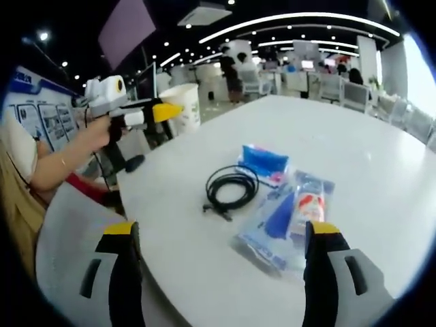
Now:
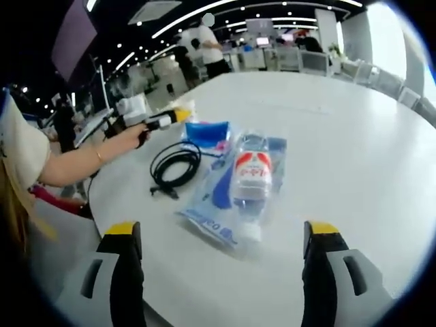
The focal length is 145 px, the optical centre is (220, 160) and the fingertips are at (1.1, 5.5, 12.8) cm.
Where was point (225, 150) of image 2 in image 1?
[280, 182]
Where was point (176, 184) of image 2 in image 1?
[231, 206]
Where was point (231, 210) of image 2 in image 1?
[285, 242]
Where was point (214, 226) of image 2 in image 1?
[268, 254]
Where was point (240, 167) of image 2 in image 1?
[302, 208]
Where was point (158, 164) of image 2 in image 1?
[213, 182]
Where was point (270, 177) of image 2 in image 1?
[323, 218]
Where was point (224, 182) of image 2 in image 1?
[278, 214]
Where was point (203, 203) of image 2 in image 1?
[258, 230]
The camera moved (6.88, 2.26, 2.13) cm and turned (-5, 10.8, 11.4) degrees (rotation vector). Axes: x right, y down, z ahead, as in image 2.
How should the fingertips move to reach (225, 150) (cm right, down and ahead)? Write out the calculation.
Match in image 1: (280, 182)
Lens distortion: too large to triangulate
Estimated depth ≈ 29.8 cm
Right of the camera ≈ 0.9 cm
Down from the camera ≈ -2.2 cm
Offset = (right, down, depth) − fingertips = (0.9, -2.2, 29.8) − (1.1, 5.5, 12.8) = (-0.2, -7.7, 17.0) cm
Between the fingers? no
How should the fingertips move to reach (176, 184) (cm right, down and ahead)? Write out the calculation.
Match in image 1: (231, 206)
Lens distortion: too large to triangulate
Estimated depth ≈ 25.2 cm
Right of the camera ≈ -8.1 cm
Down from the camera ≈ 4.3 cm
Offset = (right, down, depth) − fingertips = (-8.1, 4.3, 25.2) − (1.1, 5.5, 12.8) = (-9.2, -1.2, 12.4) cm
Between the fingers? no
